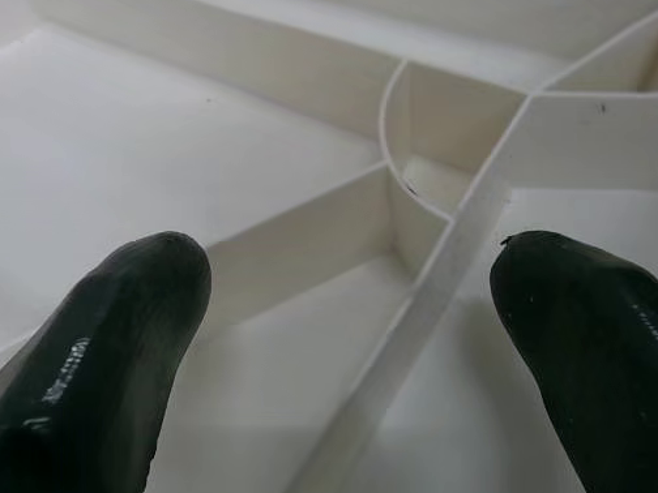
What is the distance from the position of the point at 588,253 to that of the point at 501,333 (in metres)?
0.034

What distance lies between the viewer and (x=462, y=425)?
0.104 m

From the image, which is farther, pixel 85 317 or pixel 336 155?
pixel 336 155

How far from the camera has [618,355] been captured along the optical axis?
6.6 cm

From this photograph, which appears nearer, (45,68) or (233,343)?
(233,343)

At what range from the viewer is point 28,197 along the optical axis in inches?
6.48

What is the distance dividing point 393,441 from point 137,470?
0.053 meters

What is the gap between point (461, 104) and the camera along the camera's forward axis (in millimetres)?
126

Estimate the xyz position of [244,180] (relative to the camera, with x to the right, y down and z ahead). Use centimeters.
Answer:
(-2.4, -1.9, 15.2)

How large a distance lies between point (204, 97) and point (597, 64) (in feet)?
0.378

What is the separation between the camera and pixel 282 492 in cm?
9.9

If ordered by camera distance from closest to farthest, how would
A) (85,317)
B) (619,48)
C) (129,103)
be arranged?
(85,317)
(619,48)
(129,103)

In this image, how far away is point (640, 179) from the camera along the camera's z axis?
117 millimetres

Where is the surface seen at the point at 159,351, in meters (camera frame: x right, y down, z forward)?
(-0.025, 0.015, 0.077)

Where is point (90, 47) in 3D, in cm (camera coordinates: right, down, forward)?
(-9.3, -7.8, 19.9)

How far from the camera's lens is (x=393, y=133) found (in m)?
0.134

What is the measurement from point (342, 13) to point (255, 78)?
0.122 feet

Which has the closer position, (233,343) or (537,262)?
(537,262)

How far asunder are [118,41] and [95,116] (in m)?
0.036

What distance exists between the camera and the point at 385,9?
0.163 metres

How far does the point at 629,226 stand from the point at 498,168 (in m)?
0.030

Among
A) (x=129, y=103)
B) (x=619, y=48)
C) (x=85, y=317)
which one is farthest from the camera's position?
(x=129, y=103)

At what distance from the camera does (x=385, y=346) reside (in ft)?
0.337
